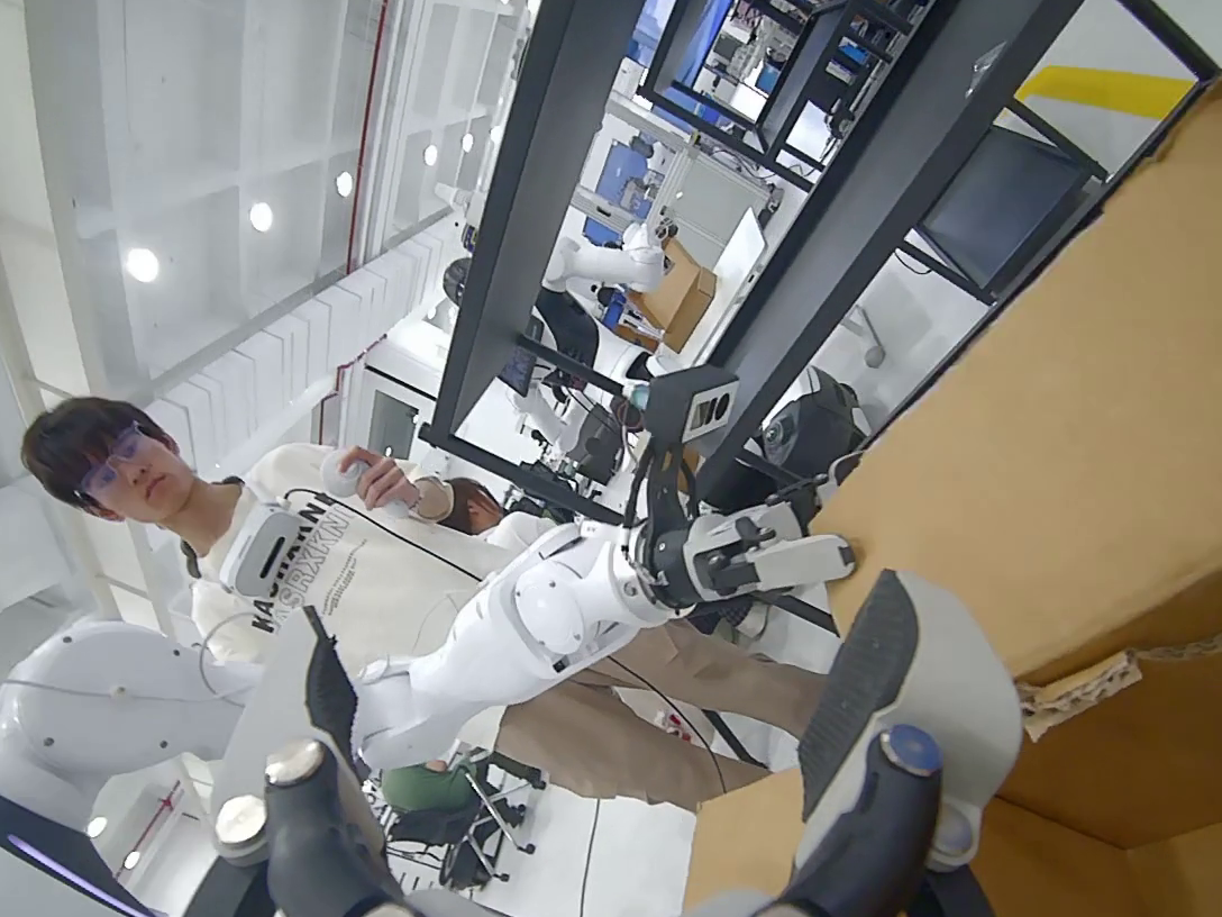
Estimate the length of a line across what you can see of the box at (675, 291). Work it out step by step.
Real span: about 20.1 cm
Endpoints: (654, 322), (696, 263)
Span in pixels = sqrt((696 - 654)^2 + (322 - 263)^2) = 72 px
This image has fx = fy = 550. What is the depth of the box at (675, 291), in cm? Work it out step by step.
Distance from the camera = focal length * real span / span in pixels = 550 * 20.1 / 72 = 153.5 cm
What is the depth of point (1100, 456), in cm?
16.1
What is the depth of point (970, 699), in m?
0.076
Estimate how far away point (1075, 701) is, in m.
0.161
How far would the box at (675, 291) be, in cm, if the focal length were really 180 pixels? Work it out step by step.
Distance from the camera = focal length * real span / span in pixels = 180 * 20.1 / 72 = 50.3 cm
